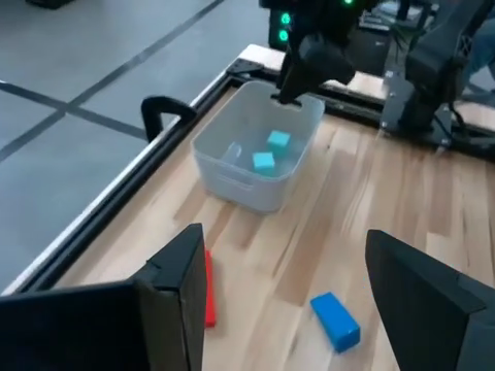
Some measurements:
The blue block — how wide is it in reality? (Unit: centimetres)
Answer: 3.4
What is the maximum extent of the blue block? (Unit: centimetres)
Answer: 6.4
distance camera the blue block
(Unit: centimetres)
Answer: 36.6
